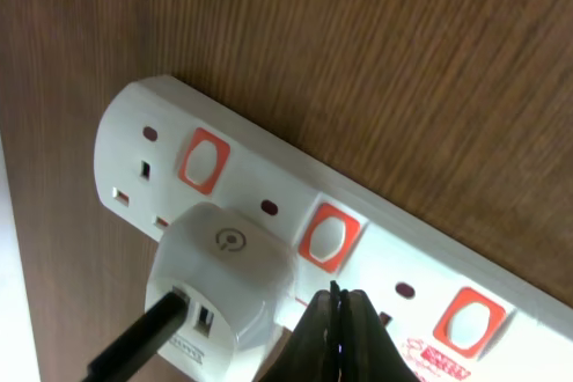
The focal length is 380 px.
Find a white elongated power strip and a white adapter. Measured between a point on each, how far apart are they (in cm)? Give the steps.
White elongated power strip: pixel (478, 329), depth ≈ 12.2 cm
White adapter: pixel (221, 262), depth ≈ 11.1 cm
Gap in the image plane ≈ 8.4 cm
Depth gap = 12.2 − 11.1 = 1.1 cm
Distance = √(gap in the image plane² + depth gap²) = √(8.4² + 1.1²) = 8.5 cm
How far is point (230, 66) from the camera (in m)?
0.15
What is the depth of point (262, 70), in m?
0.14
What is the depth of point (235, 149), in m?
0.13
